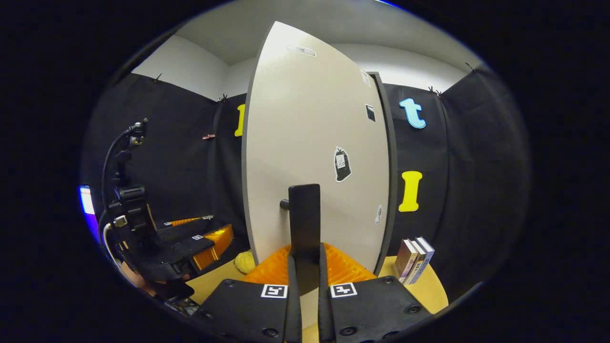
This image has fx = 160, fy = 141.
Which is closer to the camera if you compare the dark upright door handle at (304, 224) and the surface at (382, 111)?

That would be the dark upright door handle at (304, 224).

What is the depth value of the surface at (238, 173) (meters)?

0.932 m, roughly.

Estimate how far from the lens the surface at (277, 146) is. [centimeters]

Around 13.1 cm.

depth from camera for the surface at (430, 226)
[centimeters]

About 64.4 cm from the camera.

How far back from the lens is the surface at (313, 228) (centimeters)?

Roughly 12.3 cm.

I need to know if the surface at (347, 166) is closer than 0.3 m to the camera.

Yes.

